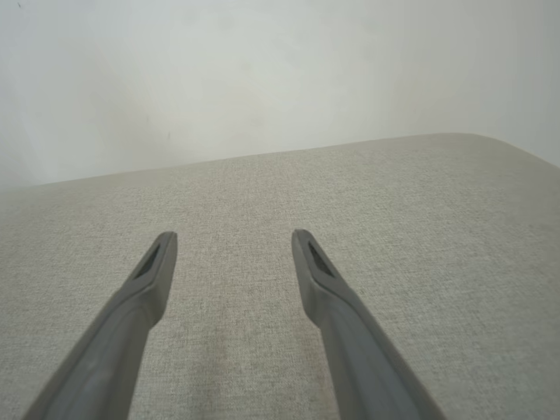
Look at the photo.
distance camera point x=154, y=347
It's 15.2 cm away.
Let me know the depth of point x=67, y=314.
Maybe 17.1 cm.
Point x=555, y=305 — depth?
Somewhere near 17.2 cm.
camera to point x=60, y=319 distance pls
16.7 cm.
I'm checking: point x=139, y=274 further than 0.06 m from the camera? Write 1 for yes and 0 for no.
1
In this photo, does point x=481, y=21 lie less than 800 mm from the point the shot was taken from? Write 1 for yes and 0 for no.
1
